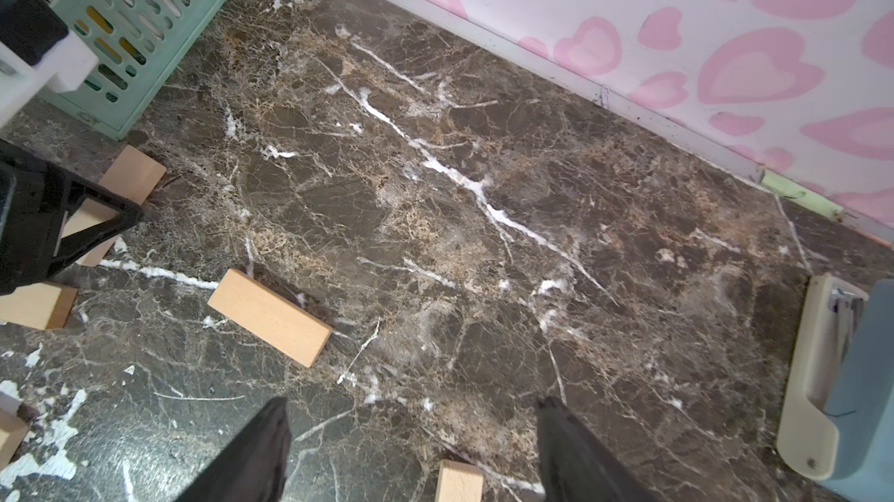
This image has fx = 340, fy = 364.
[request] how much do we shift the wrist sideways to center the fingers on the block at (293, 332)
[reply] Left: 0.089m
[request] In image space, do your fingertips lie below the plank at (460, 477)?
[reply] No
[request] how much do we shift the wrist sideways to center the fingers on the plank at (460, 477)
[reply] Right: 0.033m
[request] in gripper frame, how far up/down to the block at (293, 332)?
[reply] Down: 0.088m
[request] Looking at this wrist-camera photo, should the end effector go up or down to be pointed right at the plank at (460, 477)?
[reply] Down
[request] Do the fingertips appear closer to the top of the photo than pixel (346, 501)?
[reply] Yes
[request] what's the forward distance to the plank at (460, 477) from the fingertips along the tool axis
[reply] 0.075m
